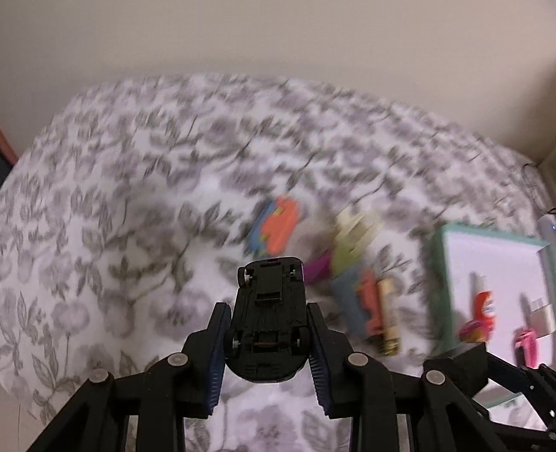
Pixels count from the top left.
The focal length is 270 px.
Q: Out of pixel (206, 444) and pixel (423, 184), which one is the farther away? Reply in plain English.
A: I'd go with pixel (423, 184).
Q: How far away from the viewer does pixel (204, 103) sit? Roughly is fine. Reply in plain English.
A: I'd estimate 44 centimeters.
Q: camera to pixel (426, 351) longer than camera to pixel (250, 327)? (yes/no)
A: yes
